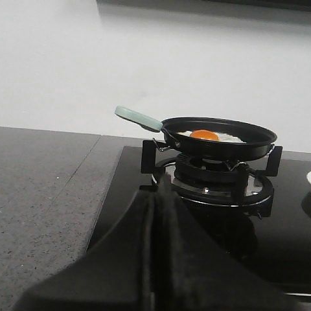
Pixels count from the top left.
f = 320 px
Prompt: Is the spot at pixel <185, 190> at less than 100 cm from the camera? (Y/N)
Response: Y

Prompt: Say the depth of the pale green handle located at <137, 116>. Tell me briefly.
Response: Roughly 37.7 cm from the viewpoint.

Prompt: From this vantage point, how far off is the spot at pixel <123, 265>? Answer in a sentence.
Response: The depth is 7.0 cm.

